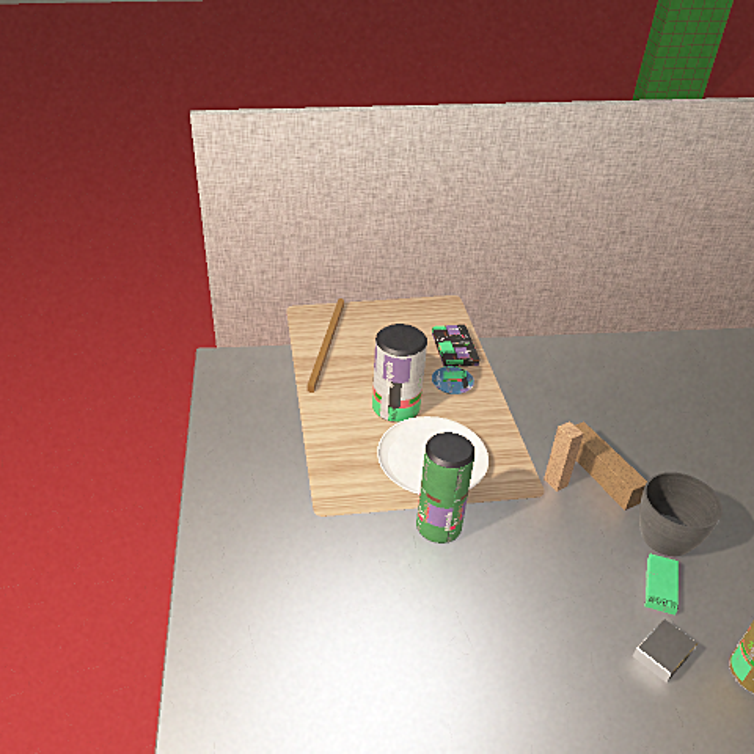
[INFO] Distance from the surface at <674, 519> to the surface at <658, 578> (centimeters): 10.1
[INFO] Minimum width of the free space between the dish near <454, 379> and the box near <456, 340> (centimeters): 0.8
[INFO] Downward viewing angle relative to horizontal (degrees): 40
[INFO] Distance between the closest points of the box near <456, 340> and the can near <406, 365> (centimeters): 8.1
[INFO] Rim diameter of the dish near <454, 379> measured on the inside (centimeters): 5.7
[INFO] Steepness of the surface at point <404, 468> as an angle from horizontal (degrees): 0
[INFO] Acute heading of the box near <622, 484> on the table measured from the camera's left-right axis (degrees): 61
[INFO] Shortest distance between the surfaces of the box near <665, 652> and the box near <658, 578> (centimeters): 2.0
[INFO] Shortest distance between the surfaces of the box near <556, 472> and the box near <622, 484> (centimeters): 3.7
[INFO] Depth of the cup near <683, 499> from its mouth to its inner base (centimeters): 6.0
